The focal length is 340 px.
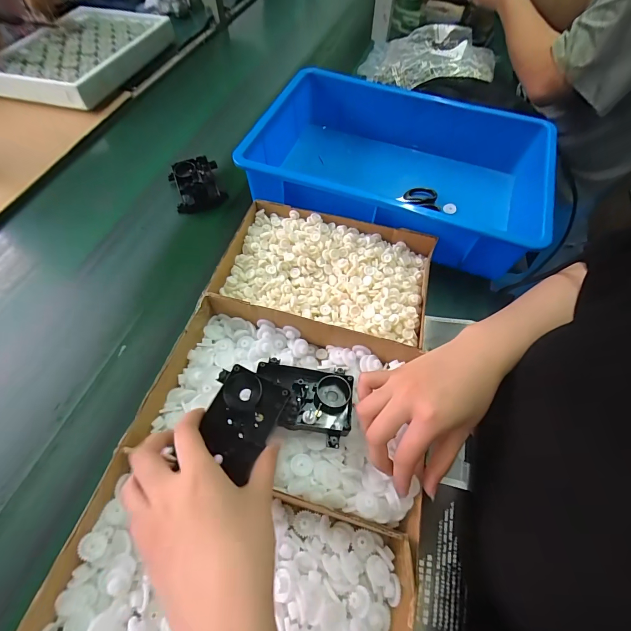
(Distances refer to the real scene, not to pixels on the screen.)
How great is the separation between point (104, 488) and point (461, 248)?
46.1 centimetres

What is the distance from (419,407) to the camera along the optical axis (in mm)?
266

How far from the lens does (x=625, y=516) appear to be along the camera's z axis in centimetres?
32.5

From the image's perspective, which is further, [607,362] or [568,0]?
[568,0]

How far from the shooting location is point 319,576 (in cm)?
27.9

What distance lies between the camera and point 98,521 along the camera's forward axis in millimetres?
281

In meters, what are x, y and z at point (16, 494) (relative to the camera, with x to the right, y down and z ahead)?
(-0.292, 0.175, 0.331)

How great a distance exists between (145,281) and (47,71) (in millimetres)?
469

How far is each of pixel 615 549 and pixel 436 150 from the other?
1.885 ft

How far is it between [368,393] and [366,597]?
0.519ft

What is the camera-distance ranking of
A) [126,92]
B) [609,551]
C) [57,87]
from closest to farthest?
[609,551] → [57,87] → [126,92]

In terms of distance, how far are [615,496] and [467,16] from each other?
34.88 inches

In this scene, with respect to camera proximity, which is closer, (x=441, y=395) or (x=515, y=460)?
(x=441, y=395)

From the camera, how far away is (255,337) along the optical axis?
397 mm

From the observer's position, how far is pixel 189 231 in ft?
1.677

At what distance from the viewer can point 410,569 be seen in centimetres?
26.3

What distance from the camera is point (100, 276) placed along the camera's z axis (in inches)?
19.28

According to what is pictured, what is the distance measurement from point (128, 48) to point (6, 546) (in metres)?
0.787

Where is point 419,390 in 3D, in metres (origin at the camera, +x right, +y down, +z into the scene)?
(0.083, 0.060, 0.271)

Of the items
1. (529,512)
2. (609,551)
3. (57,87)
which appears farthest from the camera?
(57,87)

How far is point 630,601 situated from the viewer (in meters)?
0.288

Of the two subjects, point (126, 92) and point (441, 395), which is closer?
point (441, 395)

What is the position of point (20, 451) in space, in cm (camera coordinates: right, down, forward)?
(-30.3, 14.0, 34.8)
